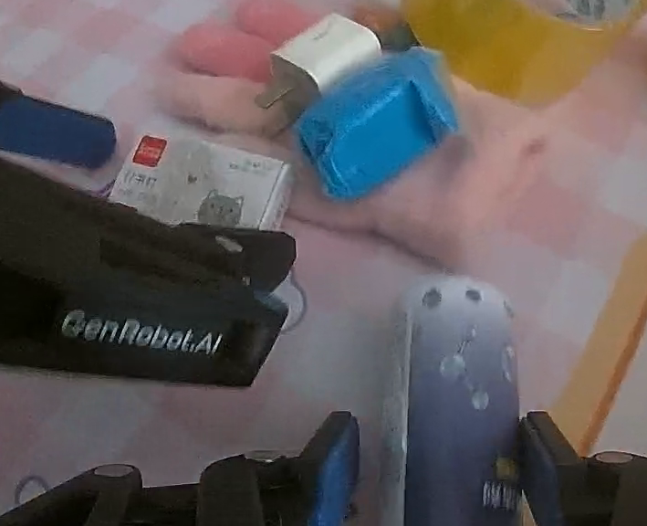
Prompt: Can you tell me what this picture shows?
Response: A black gripper is at a purple and white rounded object on a pink and white checked cloth, with a small white box, a white plug adapter, a shiny blue packet, a fuzzy pink item and a roll of yellow tape nearby.

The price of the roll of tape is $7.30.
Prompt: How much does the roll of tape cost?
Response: The roll of tape costs $7.30.

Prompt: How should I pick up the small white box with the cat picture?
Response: Grip it gently by its opposite sides so that the box doesn't get crushed.

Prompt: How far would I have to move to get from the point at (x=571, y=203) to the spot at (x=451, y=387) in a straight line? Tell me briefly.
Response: Around 4.5in, point to point.

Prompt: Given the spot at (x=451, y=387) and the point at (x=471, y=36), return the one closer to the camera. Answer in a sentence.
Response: That would be the spot at (x=451, y=387).

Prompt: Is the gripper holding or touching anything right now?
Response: Its jaws are on either side of a purple and white rounded object and seem to be gripping it.

